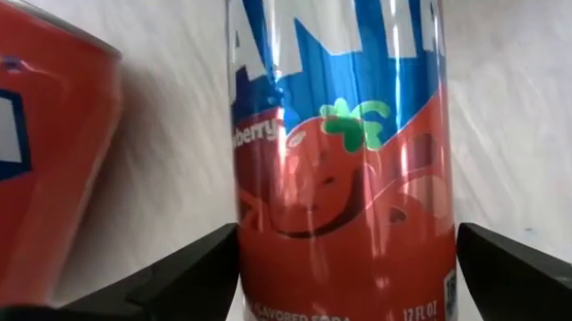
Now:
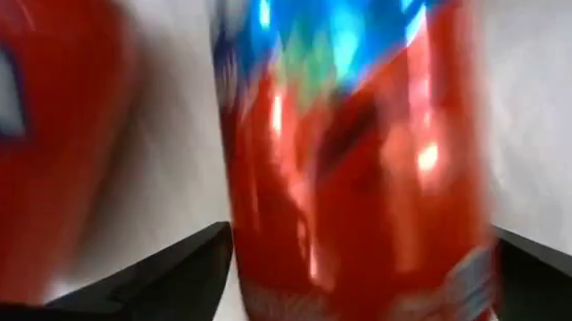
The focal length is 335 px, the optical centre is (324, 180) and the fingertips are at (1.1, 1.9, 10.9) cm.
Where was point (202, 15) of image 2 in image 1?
[181, 51]
